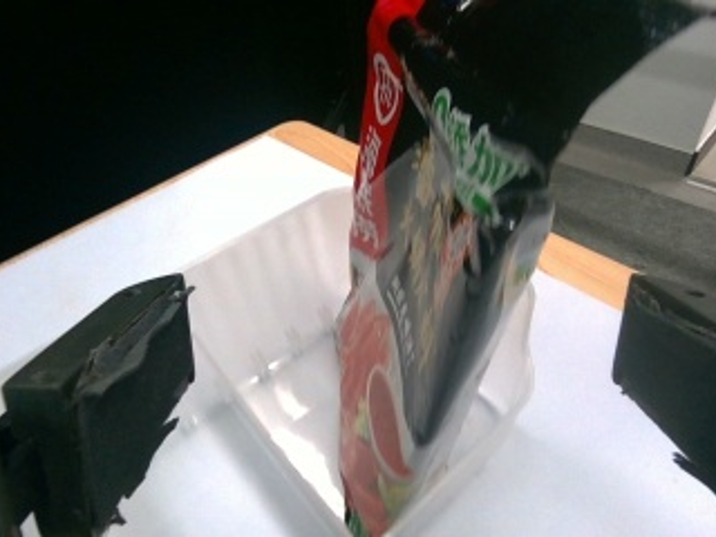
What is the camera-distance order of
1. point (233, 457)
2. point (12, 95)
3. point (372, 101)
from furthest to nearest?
1. point (12, 95)
2. point (233, 457)
3. point (372, 101)

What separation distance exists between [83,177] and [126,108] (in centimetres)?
17.3

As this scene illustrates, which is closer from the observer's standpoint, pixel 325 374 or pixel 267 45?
pixel 325 374

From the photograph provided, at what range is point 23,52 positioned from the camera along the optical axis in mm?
857

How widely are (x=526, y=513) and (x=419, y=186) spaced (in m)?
0.16

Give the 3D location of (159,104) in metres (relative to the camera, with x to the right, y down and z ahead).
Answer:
(-0.432, -0.359, 1.059)

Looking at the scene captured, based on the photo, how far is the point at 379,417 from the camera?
0.569 feet

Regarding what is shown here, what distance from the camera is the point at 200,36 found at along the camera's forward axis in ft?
3.43

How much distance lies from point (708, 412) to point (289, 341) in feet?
0.81

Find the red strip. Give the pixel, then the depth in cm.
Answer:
(381, 135), 19.3 cm

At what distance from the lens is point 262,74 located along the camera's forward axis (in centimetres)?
117.3

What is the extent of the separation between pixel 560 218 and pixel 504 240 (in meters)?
1.36

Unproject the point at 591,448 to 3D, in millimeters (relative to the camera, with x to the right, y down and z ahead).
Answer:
(118, 91, 243)

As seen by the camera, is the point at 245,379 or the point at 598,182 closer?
the point at 245,379

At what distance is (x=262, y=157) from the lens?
1.613 feet

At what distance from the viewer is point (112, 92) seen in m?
0.99

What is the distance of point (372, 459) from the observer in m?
0.17

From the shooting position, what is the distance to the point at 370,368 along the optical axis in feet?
0.64
